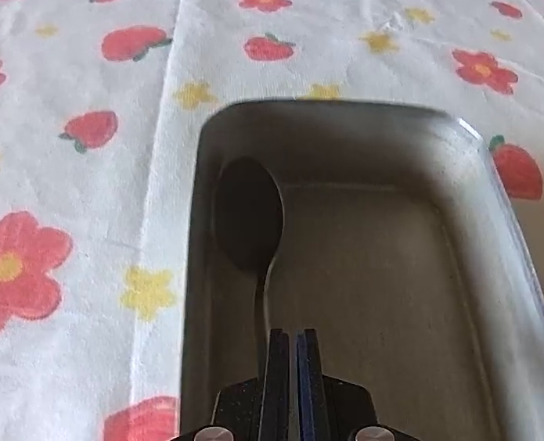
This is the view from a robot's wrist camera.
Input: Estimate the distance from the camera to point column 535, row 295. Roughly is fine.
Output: The image puts point column 535, row 295 at a depth of 149 mm.
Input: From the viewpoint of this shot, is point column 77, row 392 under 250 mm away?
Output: yes
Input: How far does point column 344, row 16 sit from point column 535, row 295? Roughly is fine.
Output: Measured point to point, point column 535, row 295 and point column 344, row 16 are 290 mm apart.
